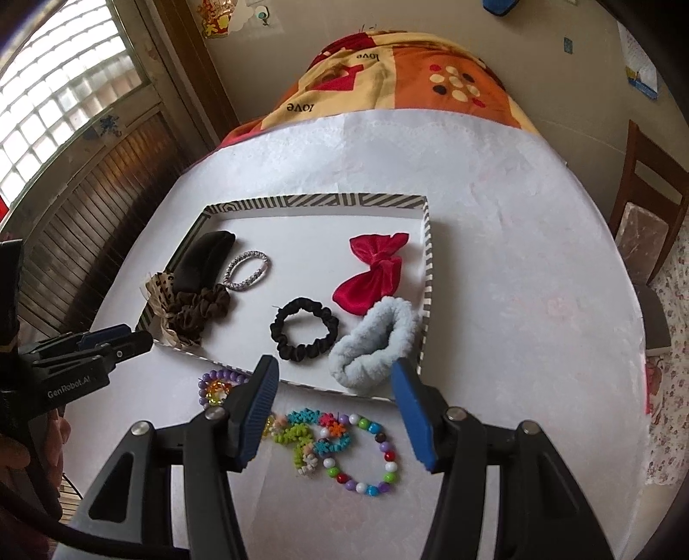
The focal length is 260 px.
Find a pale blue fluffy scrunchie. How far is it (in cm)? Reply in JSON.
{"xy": [360, 362], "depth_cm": 18.6}
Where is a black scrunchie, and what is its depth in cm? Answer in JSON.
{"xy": [319, 346], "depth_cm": 23.5}
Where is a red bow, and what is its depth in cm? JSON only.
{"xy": [357, 294], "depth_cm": 24.6}
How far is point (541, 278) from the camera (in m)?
0.227
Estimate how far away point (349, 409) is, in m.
0.208
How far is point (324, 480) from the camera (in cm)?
17.8
